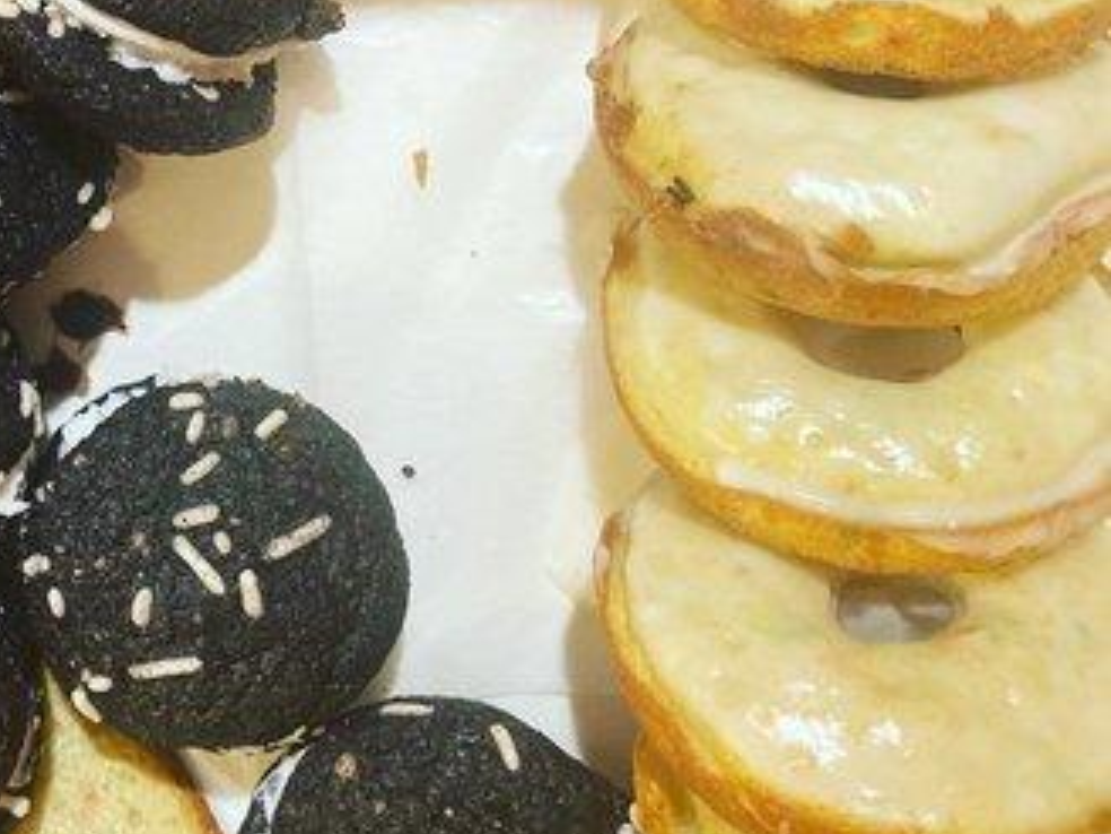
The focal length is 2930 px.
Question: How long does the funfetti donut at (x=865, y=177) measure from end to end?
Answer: 76 mm

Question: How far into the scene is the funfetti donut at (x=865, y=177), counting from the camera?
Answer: 429 mm

